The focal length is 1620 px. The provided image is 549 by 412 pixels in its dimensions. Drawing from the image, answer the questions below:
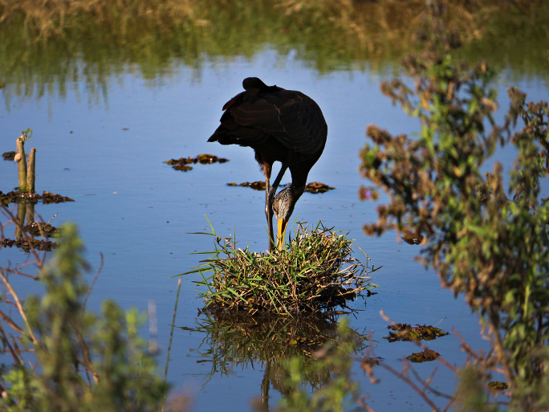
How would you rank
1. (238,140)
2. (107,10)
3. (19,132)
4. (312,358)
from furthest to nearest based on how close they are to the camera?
(107,10)
(19,132)
(238,140)
(312,358)

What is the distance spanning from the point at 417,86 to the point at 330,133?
16308 mm

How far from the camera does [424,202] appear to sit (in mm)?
5521

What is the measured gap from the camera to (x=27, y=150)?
66.6ft

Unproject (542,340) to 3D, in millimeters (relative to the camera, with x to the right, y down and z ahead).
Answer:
(1001, 504, 6039)

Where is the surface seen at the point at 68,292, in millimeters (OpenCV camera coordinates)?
(-534, 225, 4194)

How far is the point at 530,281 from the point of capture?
5496mm

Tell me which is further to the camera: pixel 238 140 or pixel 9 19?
pixel 9 19

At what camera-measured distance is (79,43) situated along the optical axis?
31.6m

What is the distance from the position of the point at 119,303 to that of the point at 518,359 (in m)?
5.14

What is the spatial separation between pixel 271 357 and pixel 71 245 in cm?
523

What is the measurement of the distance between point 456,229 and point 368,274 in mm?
7359

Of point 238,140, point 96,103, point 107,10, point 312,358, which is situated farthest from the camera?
point 107,10

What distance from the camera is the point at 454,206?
5.33m

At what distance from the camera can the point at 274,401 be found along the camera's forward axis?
845cm

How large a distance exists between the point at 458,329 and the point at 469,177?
5.18 meters

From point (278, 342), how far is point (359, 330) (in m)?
0.76

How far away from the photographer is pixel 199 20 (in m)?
36.5

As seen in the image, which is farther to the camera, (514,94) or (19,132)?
(19,132)

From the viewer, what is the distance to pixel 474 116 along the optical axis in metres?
5.34

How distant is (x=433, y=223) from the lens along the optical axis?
18.0 ft

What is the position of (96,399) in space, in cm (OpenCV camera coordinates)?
(-46, 50, 416)

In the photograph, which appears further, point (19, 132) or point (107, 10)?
point (107, 10)
